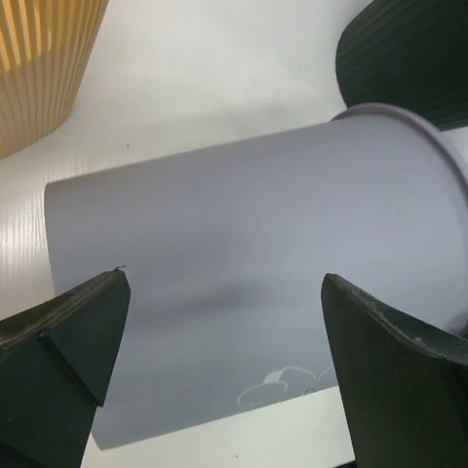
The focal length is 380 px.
the yellow basket at (3,62) L/R	left
gripper advance to level with the yellow basket at (3,62)	0.084m
